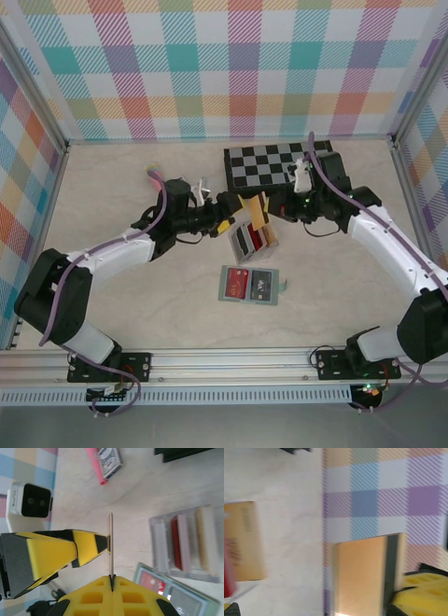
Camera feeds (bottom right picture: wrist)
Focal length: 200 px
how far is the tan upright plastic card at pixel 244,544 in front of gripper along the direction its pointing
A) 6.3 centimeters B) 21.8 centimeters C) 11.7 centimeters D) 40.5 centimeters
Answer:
C
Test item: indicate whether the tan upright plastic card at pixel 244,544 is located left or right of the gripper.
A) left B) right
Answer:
A
